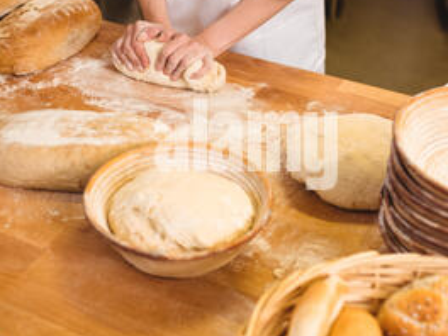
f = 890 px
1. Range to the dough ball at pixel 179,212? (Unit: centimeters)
It's roughly 102.7 centimeters from the lens.
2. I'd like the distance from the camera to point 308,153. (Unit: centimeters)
About 118.9 centimeters from the camera.
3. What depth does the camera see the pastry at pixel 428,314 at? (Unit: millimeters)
Somewhere near 913 millimeters.
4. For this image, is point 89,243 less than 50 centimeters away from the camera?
no
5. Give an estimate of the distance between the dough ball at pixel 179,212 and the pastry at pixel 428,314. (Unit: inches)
I'd say 11.9 inches.
